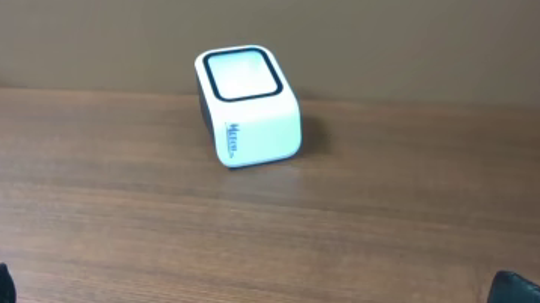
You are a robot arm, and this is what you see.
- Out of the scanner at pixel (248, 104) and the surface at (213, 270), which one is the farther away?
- I'd go with the scanner at pixel (248, 104).
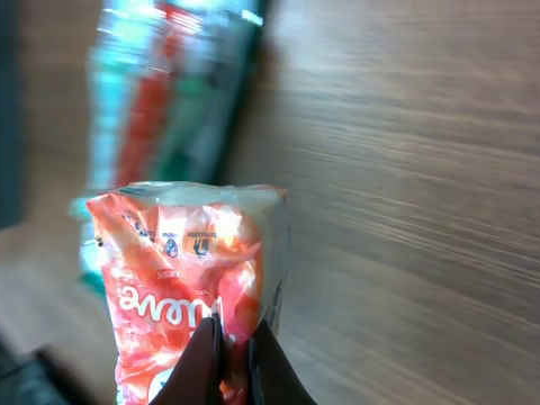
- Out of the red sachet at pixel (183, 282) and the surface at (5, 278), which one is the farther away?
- I'd go with the surface at (5, 278).
